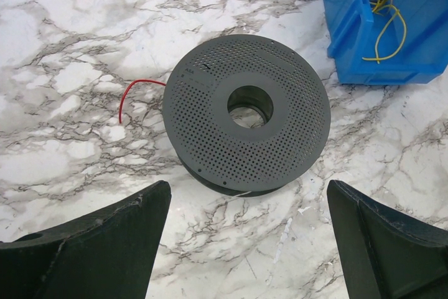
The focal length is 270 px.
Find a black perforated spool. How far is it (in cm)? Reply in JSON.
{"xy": [241, 71], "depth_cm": 32.7}
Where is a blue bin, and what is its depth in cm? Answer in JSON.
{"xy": [435, 18], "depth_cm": 38.9}
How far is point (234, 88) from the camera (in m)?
0.32
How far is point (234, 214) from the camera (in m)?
0.35
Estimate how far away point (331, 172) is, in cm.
38.5
